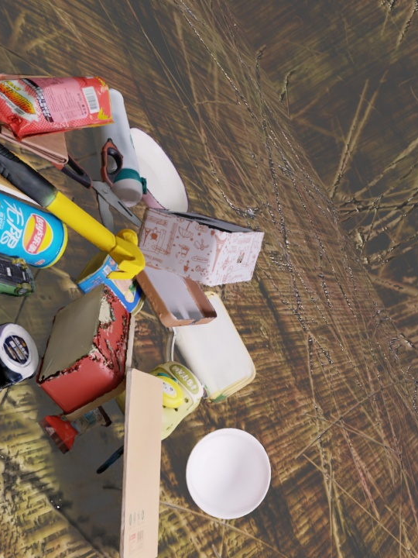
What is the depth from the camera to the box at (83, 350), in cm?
82.0
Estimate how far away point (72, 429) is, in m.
0.799
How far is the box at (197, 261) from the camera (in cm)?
103.5
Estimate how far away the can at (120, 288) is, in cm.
99.8
